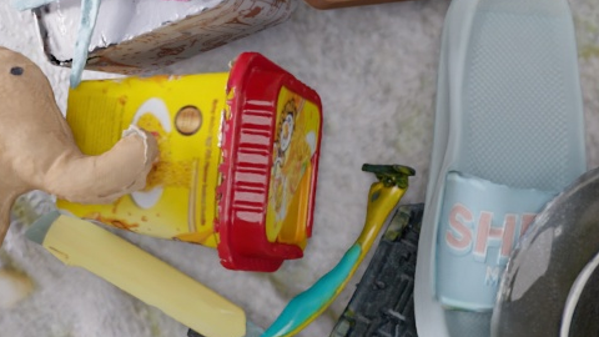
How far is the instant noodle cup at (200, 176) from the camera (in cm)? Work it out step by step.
Endpoints: (59, 198), (316, 198)
Real size ≈ 14.4 cm
Apparent size = 316 − 59 = 257 px
Focal length ≈ 1150 px
Depth = focal length × real size / apparent size = 1150 × 14.4 / 257 = 64.4 cm
